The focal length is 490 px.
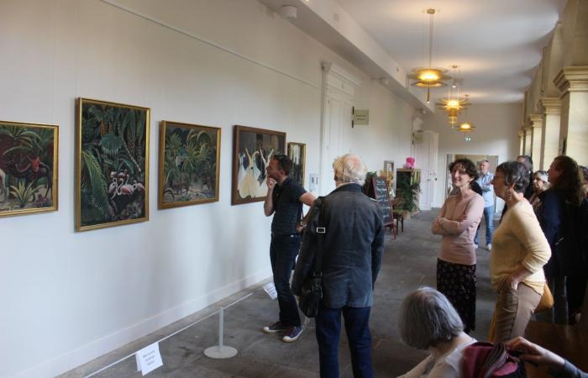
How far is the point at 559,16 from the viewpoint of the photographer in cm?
811

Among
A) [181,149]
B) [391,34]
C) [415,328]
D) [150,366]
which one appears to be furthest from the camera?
[391,34]

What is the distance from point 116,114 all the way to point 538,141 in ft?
35.1

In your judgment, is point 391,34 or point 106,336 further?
point 391,34

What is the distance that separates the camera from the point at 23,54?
10.7 feet

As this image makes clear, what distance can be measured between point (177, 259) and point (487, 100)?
653 inches

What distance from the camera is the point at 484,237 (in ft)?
38.6

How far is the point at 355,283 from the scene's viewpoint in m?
2.95

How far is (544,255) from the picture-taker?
9.66 ft

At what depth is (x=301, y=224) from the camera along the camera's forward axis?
14.7 feet

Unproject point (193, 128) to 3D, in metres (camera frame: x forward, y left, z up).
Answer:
(5.04, 1.03, 0.62)

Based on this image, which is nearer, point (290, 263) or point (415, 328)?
point (415, 328)

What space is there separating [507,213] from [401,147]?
1367cm

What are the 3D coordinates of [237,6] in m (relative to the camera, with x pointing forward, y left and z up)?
(5.82, 0.67, 2.17)

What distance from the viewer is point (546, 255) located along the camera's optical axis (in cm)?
295

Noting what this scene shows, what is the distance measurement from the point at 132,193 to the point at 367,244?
2.24 metres

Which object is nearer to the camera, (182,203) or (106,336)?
(106,336)

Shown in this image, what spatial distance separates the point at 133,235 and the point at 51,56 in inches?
64.2

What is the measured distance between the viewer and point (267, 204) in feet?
15.3

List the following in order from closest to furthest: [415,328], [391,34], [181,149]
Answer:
[415,328], [181,149], [391,34]

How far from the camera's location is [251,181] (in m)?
6.33

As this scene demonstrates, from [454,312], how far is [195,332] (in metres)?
3.25

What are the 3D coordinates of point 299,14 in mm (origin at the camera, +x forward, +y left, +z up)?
(6910, -77, 2452)
